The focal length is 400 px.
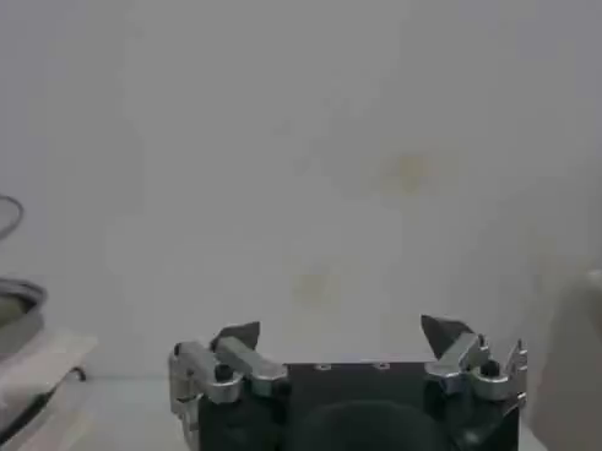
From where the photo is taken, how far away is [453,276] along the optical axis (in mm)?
622

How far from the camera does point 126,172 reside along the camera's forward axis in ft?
1.965

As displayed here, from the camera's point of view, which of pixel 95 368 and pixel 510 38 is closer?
pixel 510 38

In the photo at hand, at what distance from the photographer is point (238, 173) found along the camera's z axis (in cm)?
59.8

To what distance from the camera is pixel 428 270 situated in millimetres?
620

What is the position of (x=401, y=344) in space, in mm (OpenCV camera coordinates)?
(164, 194, 637)

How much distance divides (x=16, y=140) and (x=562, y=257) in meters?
0.848

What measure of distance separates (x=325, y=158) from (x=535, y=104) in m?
0.328

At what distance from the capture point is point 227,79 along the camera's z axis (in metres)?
0.578

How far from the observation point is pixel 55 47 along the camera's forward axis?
57.3cm

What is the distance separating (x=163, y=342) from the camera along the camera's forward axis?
2.086ft

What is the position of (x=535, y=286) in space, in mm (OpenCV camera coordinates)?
(381, 99, 624)

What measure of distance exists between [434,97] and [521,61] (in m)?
0.140

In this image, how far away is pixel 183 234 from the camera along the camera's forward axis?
24.10 inches

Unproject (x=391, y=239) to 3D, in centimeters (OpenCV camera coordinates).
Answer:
(14.1, 2.2, 61.3)

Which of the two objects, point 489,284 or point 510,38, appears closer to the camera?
point 510,38

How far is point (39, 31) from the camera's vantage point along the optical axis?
0.570 m

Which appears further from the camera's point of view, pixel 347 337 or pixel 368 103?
pixel 347 337

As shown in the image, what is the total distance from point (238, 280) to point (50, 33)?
16.99 inches

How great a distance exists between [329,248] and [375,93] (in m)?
0.239

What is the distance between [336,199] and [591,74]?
1.407 ft
